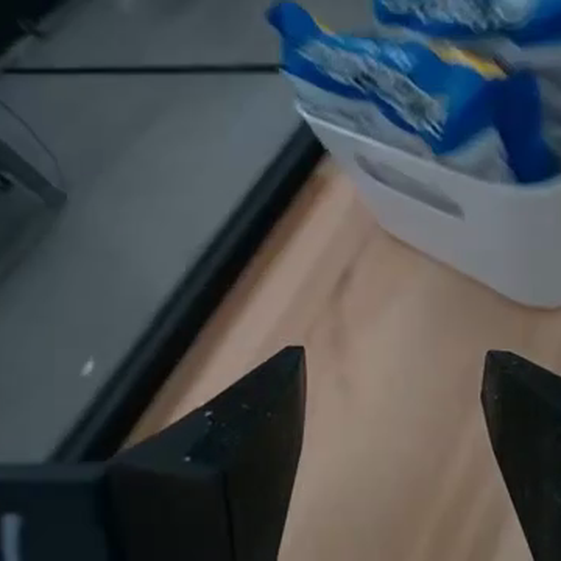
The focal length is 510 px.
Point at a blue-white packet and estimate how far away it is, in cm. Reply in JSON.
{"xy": [410, 94], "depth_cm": 17.4}
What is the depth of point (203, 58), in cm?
248.4
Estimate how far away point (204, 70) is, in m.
2.416
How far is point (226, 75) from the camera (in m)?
2.287
